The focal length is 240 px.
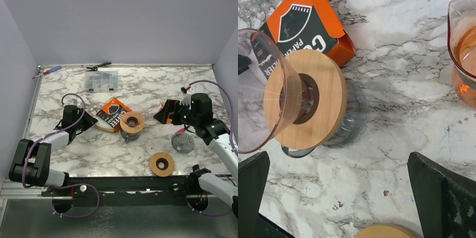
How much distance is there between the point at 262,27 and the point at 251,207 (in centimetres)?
36.0

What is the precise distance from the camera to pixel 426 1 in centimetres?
33.3

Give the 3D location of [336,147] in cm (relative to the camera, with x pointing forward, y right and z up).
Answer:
(37.7, -3.3, -4.6)

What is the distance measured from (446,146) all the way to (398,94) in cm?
9.5

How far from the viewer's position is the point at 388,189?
1.101 feet

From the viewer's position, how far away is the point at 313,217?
1.279 feet

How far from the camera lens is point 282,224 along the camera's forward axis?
0.419 metres

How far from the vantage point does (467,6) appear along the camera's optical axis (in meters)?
0.197

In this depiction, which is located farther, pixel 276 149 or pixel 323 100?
pixel 276 149

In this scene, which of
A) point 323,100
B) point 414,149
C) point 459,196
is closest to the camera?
point 459,196

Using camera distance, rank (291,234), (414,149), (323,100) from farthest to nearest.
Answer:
(291,234), (414,149), (323,100)

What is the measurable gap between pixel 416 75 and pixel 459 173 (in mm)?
139

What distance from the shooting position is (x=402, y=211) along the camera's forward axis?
1.062 feet

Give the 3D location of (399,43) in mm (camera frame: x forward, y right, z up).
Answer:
(345, 61, 107)

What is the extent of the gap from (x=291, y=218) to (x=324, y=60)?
29.0 cm

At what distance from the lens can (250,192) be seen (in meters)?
0.118

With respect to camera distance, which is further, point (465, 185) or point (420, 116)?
point (420, 116)

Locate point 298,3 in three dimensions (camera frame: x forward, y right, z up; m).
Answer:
(0.364, -0.090, 0.176)

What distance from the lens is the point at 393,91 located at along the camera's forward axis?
344 millimetres

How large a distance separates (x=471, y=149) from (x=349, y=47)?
8.48 inches

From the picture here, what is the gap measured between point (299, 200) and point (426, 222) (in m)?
0.333

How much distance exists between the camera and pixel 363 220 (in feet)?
1.145

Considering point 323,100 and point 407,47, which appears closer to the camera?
point 323,100
